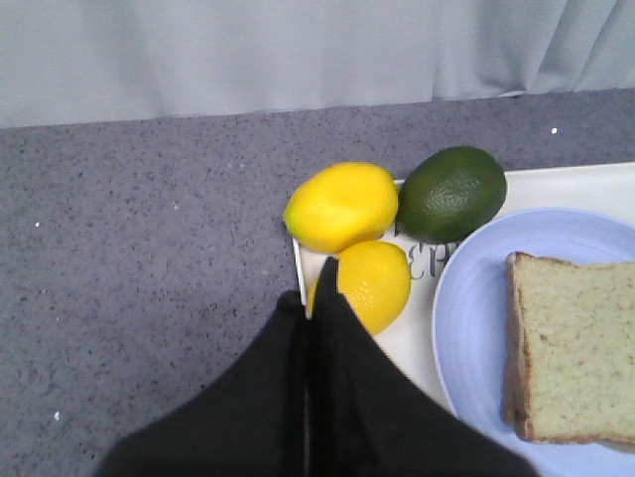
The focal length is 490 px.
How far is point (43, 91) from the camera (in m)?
0.382
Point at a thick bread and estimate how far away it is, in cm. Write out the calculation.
Position in the image: (570, 365)
Edge pixels: (568, 442), (571, 263)
Size in pixels = √((571 − 568)² + (442 − 263)²) = 179 px
Physical size ≈ 10.8 cm
Distance from the camera = focal length × physical size / size in pixels = 490 × 10.8 / 179 = 29.6 cm
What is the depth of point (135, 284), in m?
0.349
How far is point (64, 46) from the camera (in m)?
0.350
